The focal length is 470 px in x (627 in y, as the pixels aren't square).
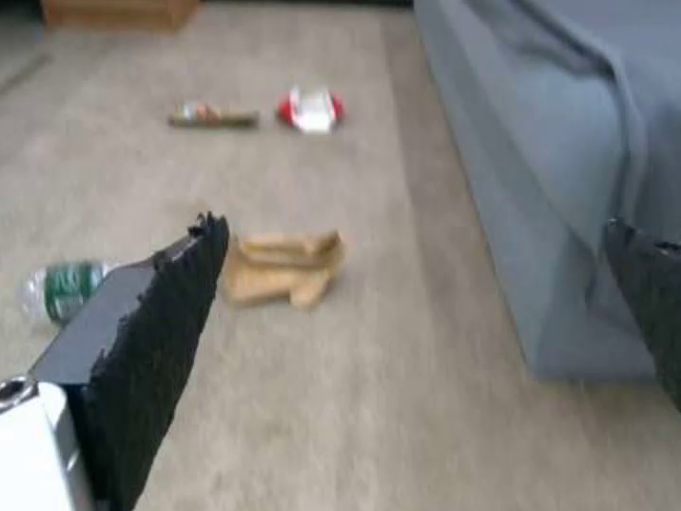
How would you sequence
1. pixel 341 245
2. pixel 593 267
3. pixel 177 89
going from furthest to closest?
pixel 177 89 → pixel 341 245 → pixel 593 267

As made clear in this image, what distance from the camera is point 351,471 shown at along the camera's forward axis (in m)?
0.512

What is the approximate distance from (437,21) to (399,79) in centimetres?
19.5

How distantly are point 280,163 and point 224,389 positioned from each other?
468 millimetres

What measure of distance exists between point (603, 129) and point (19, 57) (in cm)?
153.9

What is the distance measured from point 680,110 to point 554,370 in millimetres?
298

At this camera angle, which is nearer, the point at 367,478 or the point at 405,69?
the point at 367,478

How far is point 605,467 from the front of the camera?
1.652 ft

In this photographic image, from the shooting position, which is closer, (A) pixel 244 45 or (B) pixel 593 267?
(B) pixel 593 267

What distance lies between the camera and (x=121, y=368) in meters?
0.076

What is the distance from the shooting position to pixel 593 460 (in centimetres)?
51.1

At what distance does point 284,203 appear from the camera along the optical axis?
872 mm

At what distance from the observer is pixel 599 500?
1.573ft

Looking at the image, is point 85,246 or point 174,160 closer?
point 85,246

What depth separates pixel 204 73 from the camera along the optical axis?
1315mm

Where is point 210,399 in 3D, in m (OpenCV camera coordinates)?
(-0.155, 0.130, 0.580)

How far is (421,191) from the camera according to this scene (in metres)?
0.898

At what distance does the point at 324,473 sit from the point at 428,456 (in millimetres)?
116

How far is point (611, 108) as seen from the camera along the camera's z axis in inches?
15.54

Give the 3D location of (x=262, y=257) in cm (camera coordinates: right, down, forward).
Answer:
(-11.1, 0.2, 68.4)

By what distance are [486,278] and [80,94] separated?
3.473ft

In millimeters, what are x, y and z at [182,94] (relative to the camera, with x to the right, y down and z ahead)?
(-400, -308, 1210)

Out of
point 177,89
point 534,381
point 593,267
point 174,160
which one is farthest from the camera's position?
point 177,89
